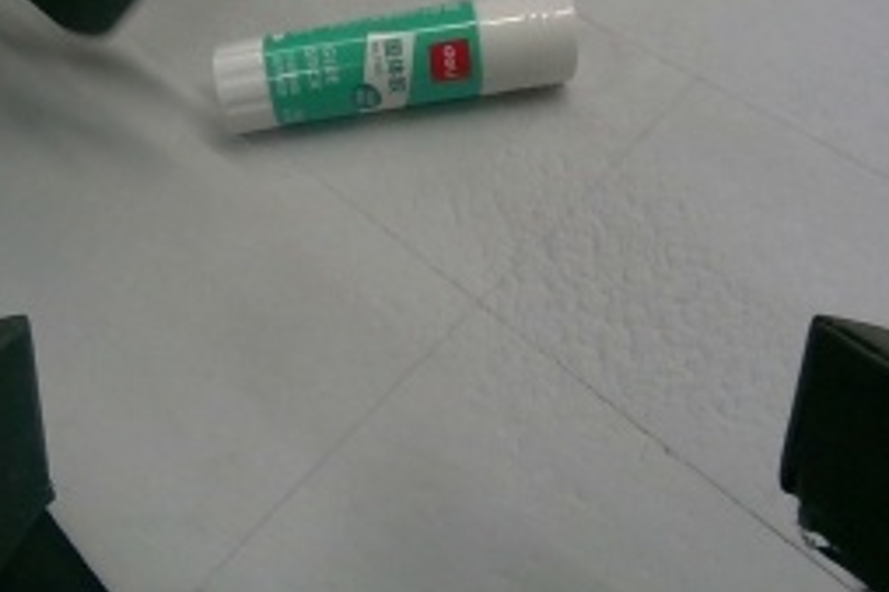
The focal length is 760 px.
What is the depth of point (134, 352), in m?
0.198
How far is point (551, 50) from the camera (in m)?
0.202
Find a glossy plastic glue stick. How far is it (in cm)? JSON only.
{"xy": [488, 43], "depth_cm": 20.0}
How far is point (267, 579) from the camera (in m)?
0.167
